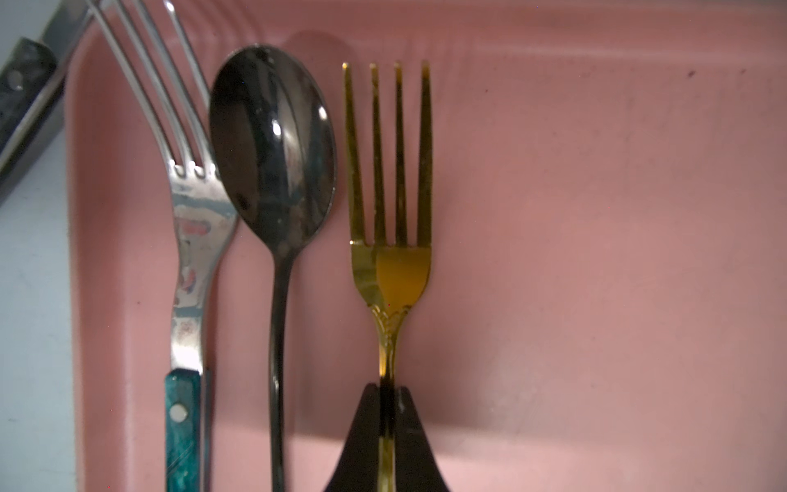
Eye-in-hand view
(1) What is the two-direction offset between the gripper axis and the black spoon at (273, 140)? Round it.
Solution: left 3 centimeters, up 8 centimeters
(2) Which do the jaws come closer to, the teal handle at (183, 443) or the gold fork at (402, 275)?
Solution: the gold fork
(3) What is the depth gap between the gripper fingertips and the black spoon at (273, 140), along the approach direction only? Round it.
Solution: around 2 centimeters
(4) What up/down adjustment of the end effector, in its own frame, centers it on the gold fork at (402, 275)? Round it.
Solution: up 4 centimeters
